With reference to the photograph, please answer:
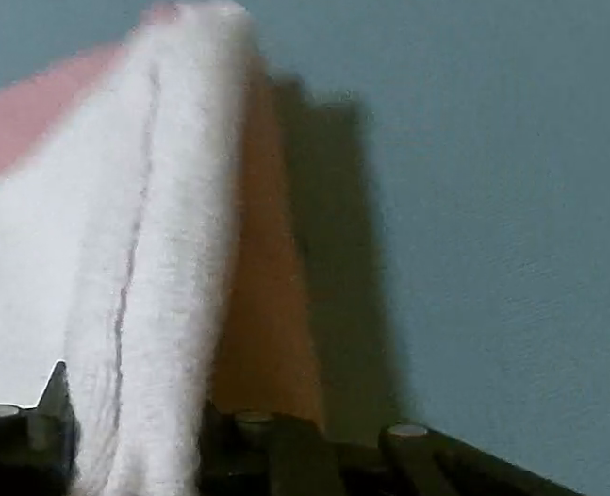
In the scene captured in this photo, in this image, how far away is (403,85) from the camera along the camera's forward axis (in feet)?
0.73

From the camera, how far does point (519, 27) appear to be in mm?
214

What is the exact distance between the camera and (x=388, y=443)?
0.10 meters

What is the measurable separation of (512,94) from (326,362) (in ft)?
0.32

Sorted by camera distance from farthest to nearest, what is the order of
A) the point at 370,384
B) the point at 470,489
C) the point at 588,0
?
the point at 588,0, the point at 370,384, the point at 470,489

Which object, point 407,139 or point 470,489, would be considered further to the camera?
point 407,139

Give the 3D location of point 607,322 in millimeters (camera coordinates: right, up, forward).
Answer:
(78, -19, 167)

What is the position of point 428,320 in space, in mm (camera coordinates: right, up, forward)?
(33, -19, 185)

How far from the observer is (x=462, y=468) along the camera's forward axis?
0.298 feet

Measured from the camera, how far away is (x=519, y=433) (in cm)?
16.4

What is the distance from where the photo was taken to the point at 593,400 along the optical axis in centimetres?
16.1

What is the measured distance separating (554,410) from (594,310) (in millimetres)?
27

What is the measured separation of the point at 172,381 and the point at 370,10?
170mm

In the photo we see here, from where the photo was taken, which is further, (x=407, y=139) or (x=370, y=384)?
(x=407, y=139)

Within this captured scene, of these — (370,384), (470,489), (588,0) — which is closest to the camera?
(470,489)

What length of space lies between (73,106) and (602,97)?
0.519 ft

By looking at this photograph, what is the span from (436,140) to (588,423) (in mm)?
94

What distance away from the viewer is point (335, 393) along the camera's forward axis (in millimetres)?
185

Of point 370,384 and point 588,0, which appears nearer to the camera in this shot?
point 370,384

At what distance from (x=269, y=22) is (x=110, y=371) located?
17.6cm

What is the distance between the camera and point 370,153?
0.21 m

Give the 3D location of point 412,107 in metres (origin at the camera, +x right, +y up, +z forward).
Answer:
(0.035, 0.043, 0.216)

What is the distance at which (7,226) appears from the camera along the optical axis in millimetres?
181
